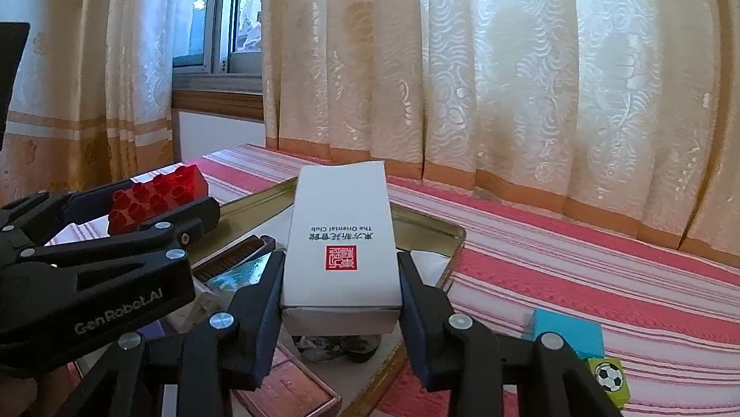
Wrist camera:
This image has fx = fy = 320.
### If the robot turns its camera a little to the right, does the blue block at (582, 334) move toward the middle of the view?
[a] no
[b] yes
b

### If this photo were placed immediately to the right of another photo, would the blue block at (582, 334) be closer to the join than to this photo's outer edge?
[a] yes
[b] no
b

